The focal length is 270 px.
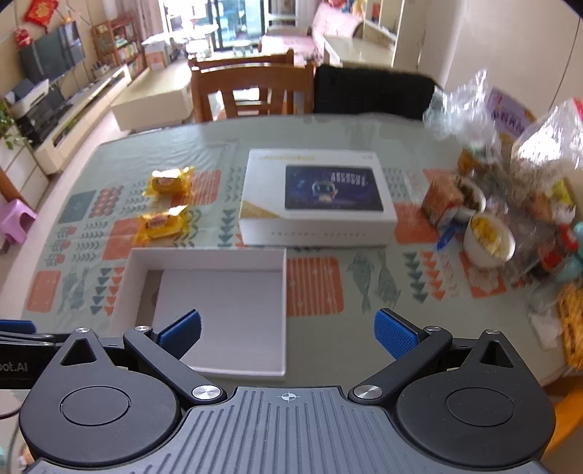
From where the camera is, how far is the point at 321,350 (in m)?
0.37

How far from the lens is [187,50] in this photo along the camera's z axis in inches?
93.53

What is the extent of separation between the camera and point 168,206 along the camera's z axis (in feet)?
1.71

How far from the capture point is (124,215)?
510 millimetres

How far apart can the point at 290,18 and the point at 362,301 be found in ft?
13.11

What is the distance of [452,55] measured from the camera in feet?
2.48

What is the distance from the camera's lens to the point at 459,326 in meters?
0.37

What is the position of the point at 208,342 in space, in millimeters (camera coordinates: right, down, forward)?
(-113, 132, 363)

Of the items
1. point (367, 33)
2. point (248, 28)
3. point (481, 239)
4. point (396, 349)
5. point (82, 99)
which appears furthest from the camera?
point (248, 28)

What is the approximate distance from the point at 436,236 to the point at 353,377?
30.9 centimetres

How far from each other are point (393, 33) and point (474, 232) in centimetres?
128.1

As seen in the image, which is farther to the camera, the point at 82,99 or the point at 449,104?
the point at 82,99

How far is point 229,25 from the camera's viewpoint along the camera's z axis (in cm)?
302.4

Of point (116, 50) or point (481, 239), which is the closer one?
point (481, 239)

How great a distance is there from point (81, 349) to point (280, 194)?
0.39m

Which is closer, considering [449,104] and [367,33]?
[449,104]

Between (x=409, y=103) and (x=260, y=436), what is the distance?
945 mm

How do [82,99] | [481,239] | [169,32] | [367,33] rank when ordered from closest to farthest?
[481,239]
[367,33]
[82,99]
[169,32]

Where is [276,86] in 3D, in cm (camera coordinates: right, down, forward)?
(-3.6, -51.4, 75.5)

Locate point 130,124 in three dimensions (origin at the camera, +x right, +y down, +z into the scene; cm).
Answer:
(-136.7, -108.1, 190.7)

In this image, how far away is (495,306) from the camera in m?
0.39

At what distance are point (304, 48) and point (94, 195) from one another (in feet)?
8.58

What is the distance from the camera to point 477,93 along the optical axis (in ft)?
1.25
